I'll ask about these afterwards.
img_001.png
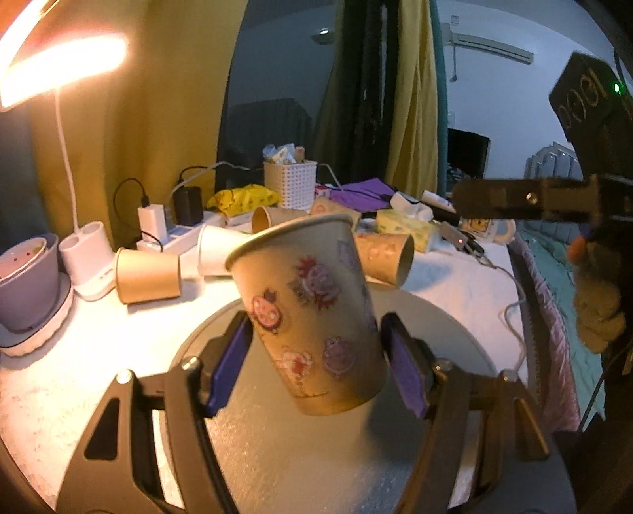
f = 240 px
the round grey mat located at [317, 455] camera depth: 12.1 cm
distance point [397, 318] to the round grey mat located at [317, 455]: 11.2 cm
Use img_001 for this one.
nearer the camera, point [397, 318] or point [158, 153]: Point [397, 318]
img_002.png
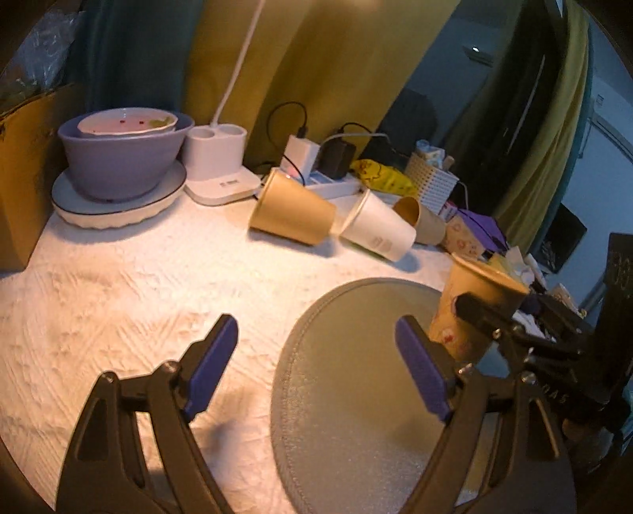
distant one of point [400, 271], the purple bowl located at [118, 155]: Point [400, 271]
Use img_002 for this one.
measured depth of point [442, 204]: 51.0 cm
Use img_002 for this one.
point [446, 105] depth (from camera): 72.4 cm
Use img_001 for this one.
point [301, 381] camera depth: 9.1 cm
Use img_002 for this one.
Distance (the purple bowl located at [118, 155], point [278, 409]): 23.0 cm
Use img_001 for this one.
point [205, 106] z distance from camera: 34.1 cm
